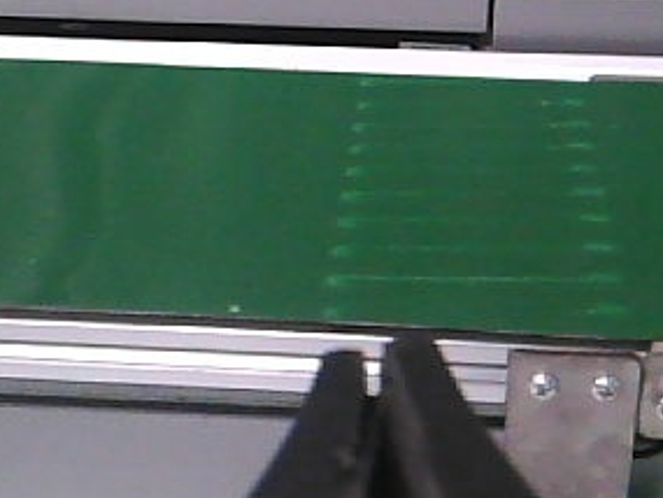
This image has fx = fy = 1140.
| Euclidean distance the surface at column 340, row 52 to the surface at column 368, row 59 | 2 centimetres |
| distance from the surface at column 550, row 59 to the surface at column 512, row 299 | 31 centimetres |
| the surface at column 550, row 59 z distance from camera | 59 centimetres |
